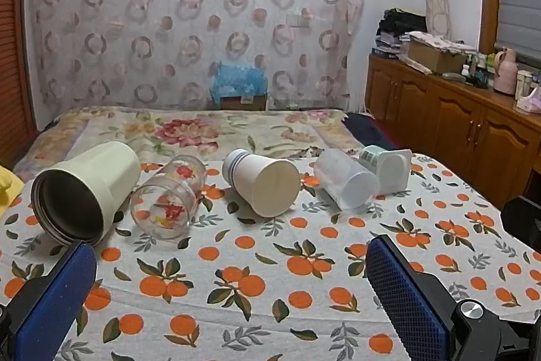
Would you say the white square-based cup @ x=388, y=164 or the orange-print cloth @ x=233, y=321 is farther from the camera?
The white square-based cup
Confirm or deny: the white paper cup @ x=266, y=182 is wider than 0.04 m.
Yes
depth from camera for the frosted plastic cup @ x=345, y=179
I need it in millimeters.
About 378 mm
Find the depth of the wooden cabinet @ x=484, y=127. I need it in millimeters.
About 1250 mm
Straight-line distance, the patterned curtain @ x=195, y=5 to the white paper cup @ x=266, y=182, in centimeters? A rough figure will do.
About 198 cm
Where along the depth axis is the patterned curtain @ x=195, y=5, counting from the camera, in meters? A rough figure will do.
About 2.07 m
